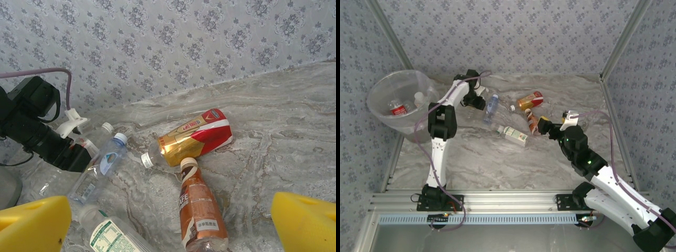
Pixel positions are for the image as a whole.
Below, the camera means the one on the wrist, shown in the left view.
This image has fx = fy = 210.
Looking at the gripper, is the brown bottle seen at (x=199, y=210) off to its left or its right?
right
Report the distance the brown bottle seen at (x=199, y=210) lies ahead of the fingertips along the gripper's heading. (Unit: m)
0.130
